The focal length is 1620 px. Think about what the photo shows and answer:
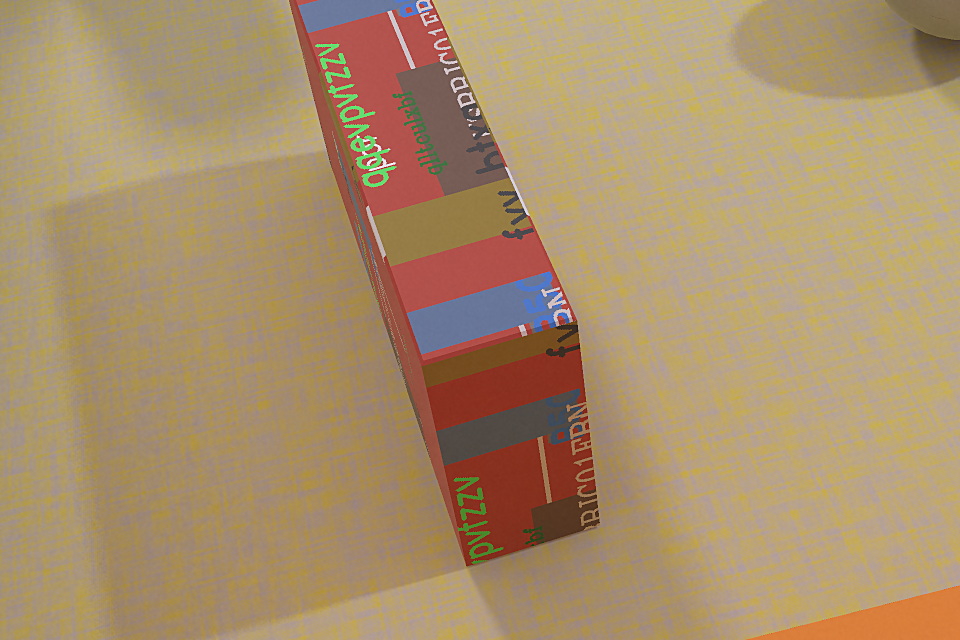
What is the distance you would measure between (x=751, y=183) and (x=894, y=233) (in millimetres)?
48

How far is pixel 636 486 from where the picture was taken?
0.44m

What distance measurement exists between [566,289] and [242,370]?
3.97 inches

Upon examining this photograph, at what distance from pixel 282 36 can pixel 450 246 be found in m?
0.23

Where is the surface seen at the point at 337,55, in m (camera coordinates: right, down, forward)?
(-0.039, -0.073, 0.447)

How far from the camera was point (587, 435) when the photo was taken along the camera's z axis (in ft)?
1.32

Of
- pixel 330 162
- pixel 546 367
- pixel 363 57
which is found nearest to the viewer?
pixel 546 367

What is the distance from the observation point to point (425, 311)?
379 millimetres

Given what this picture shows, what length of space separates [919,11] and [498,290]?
21.8 cm

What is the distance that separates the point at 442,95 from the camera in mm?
430

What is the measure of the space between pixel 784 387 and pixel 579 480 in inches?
3.01

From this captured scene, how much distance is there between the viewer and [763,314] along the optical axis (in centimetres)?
47.7

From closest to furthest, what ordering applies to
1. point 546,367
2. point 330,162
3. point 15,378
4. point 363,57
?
1. point 546,367
2. point 363,57
3. point 15,378
4. point 330,162

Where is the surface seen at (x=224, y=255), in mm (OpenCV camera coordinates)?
(-82, -21, 520)

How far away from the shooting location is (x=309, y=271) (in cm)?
51.1

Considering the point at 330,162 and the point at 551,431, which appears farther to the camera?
the point at 330,162

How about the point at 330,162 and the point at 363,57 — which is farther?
the point at 330,162

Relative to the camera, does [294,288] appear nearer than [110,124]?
Yes

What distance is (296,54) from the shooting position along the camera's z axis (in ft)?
1.92

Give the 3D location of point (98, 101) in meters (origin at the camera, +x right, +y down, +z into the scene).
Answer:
(-0.137, -0.078, 0.581)

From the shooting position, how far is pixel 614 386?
18.31 inches

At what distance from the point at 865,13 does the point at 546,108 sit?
11.7cm

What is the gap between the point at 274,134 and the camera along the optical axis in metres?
0.56
